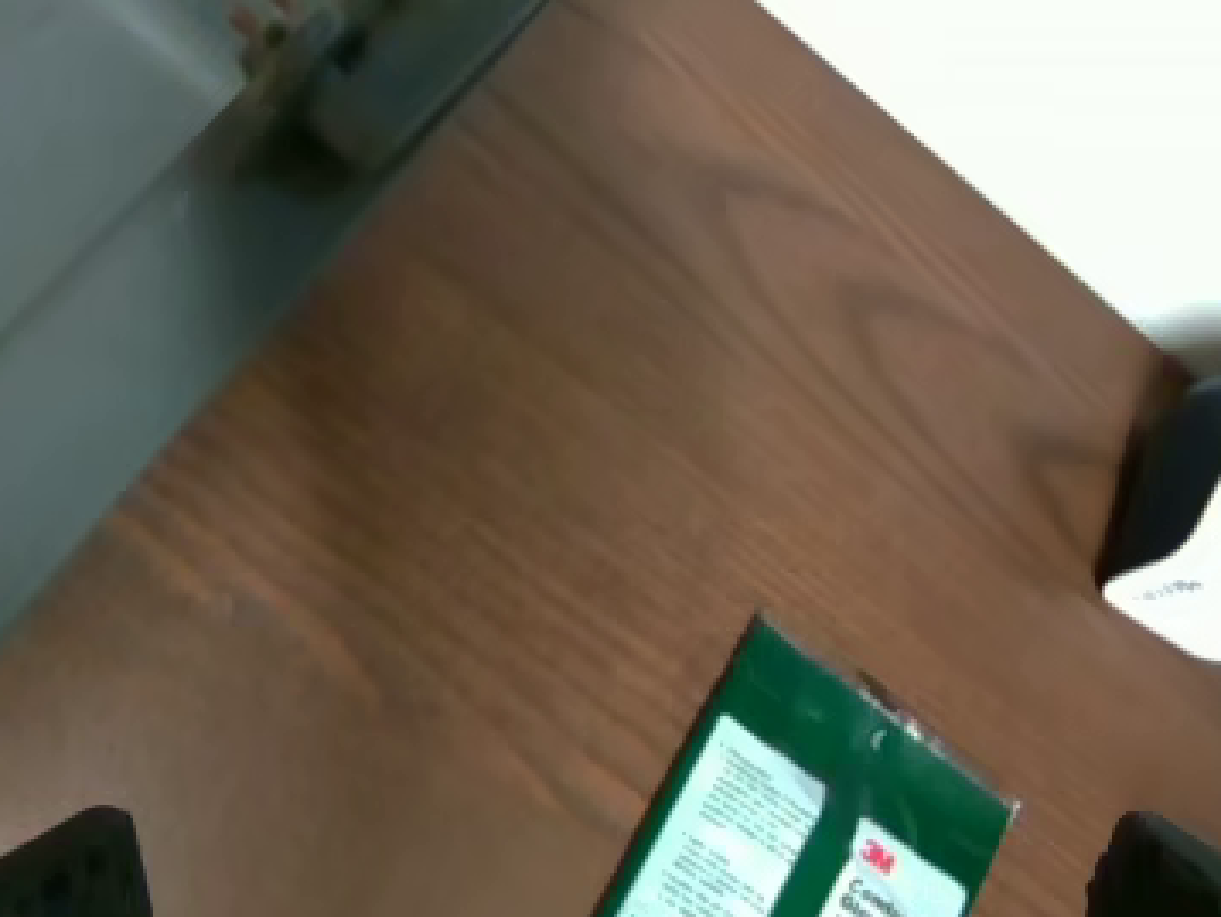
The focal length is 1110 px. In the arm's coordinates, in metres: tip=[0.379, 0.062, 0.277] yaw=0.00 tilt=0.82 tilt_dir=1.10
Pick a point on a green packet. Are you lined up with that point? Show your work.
Green packet: at (789, 901)
Going straight down, the gripper lands at: (216, 794)
Error right in the image ≈ 0.202 m
Error up in the image ≈ -0.038 m
Image right, in the arm's axes = (cos(yaw), sin(yaw)) = (cos(0.00), sin(0.00)) = (1.000, 0.000)
Image up, in the arm's axes = (-sin(yaw), cos(yaw)) = (0.000, 1.000)
Move = error right × image right + error up × image up = 0.202 × (1.000, 0.000) + (-0.038) × (0.000, 1.000) = (0.202, -0.038) m
New position = tip + move = (0.379, 0.062) + (0.202, -0.038) = (0.581, 0.024) m
Distance to move = √(0.202² + (-0.038)²) = 0.206 m
Lined up (within 0.02 m)? 0.206 ≥ 0.02, so no
